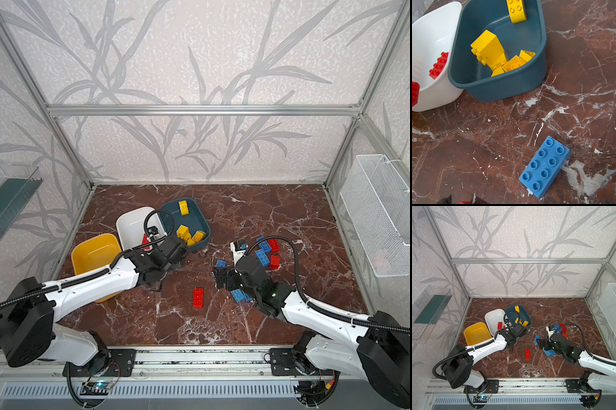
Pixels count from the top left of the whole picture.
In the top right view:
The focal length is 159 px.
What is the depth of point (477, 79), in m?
0.31
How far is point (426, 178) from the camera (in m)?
0.26
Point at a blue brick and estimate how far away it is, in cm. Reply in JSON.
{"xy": [544, 166], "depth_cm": 19.1}
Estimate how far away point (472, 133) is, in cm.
27.3
